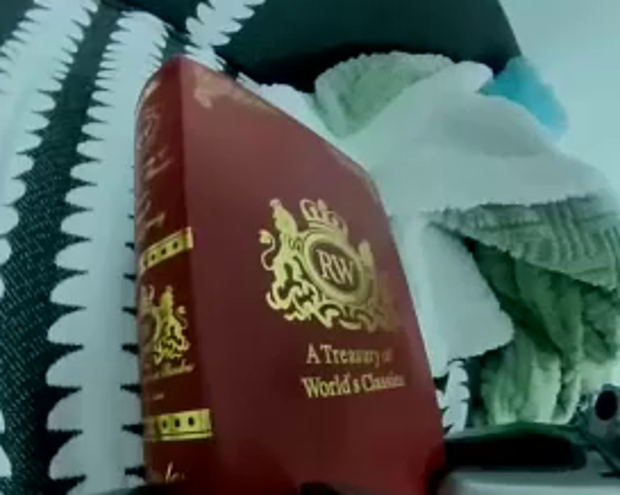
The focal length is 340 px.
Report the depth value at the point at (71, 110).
~16.3 cm.

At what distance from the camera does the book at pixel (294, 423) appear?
~9.7 cm.

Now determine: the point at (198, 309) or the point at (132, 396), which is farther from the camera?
The point at (132, 396).

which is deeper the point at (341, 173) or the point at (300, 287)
The point at (341, 173).

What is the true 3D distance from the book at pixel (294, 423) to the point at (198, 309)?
~4.6 cm.

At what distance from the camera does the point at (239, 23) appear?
~31.4 cm.

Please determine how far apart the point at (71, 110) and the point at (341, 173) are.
~15.2 cm.

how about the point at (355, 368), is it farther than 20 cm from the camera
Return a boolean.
False

